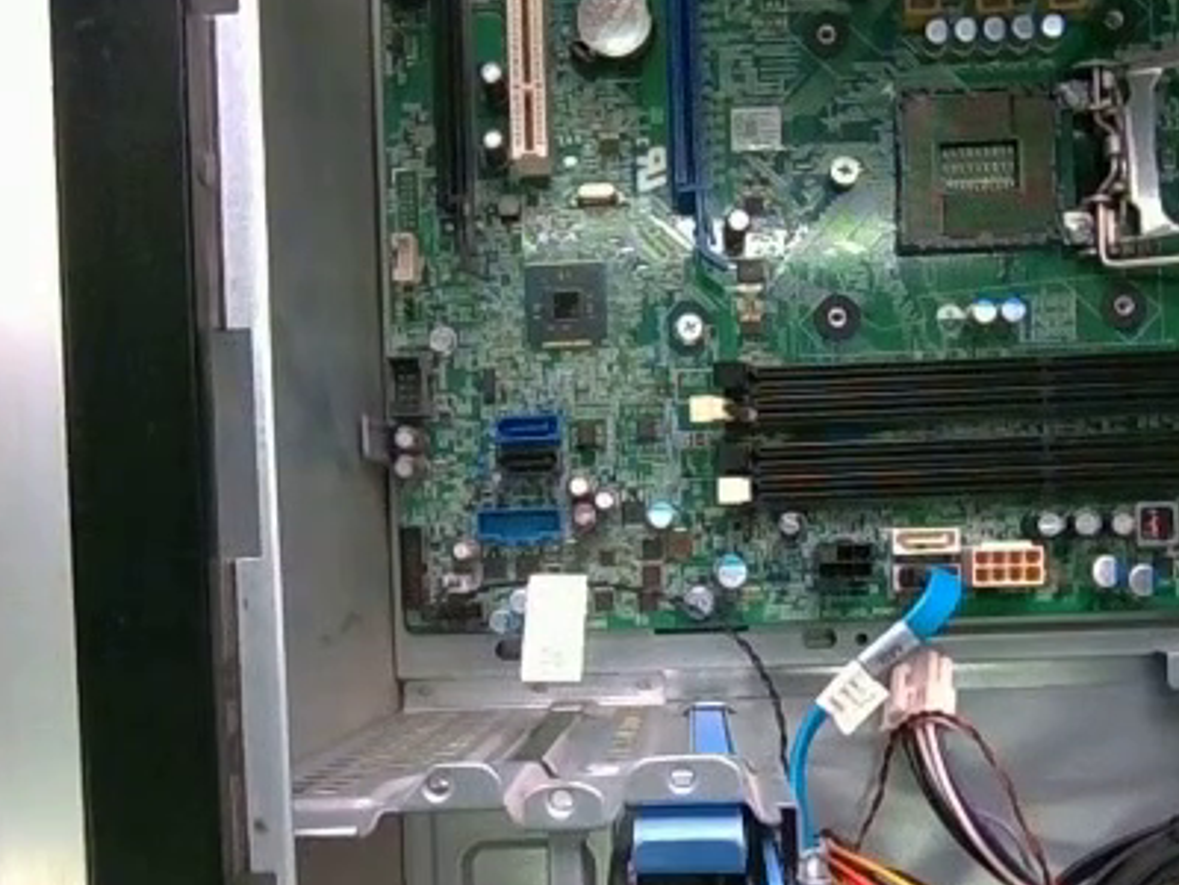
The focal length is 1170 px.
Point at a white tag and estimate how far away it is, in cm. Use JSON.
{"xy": [850, 700], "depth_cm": 26.2}
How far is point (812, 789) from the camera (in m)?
0.319
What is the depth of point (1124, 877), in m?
0.267
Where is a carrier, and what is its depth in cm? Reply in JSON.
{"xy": [688, 874], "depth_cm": 17.2}
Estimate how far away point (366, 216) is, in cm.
30.5
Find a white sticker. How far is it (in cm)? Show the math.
Pixel: (549, 629)
Endpoints: (554, 573), (554, 682)
Span in the image = 682 - 573 = 109 px
Physical span ~ 2.5 cm
Distance = focal length * physical span / span in the image = 1170 * 2.5 / 109 = 26.8 cm
